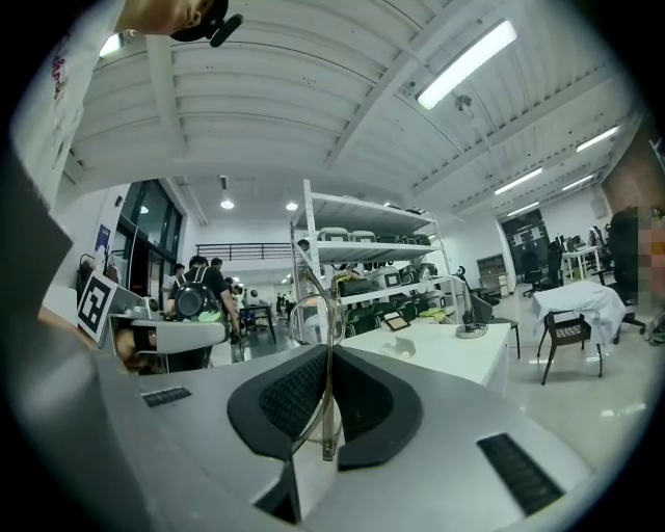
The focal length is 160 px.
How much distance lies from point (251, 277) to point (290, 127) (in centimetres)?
551.1

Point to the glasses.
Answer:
[313, 315]

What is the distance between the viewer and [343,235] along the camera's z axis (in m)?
1.433

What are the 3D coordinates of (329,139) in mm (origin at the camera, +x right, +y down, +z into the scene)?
(-40, -1582, 1653)

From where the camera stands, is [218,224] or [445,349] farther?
[218,224]

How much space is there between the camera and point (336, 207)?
1406 mm

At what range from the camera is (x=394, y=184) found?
267.2 cm

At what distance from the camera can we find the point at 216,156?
4.521ft

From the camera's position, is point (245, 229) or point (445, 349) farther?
point (245, 229)

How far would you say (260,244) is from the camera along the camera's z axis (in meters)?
6.302

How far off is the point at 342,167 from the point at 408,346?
7.760ft

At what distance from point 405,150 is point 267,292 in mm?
5923

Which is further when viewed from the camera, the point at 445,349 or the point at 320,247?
the point at 320,247

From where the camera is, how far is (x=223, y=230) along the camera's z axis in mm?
5758

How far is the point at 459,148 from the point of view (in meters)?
1.707

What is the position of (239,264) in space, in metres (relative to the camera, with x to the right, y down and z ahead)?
(-3.818, -0.062, 5.848)

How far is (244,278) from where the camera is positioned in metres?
5.653

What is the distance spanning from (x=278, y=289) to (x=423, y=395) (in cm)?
622.5
